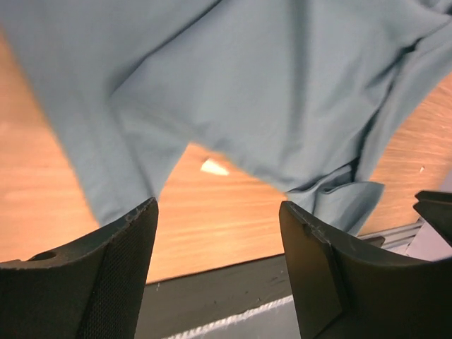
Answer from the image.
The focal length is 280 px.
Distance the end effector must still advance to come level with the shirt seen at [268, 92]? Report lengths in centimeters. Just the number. 14.4
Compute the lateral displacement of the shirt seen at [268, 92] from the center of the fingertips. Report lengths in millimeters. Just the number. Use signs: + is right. +44
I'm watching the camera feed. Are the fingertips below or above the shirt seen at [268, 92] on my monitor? below
